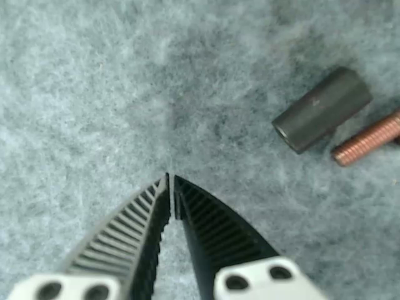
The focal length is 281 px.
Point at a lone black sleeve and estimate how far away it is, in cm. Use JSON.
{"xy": [321, 109], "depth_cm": 10.6}
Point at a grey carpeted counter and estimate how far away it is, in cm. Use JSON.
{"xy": [93, 75], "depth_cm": 12.0}
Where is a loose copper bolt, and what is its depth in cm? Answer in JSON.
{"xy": [368, 145], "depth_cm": 11.4}
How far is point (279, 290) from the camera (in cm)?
6.5
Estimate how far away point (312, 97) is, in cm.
10.7
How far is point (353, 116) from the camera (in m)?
0.12
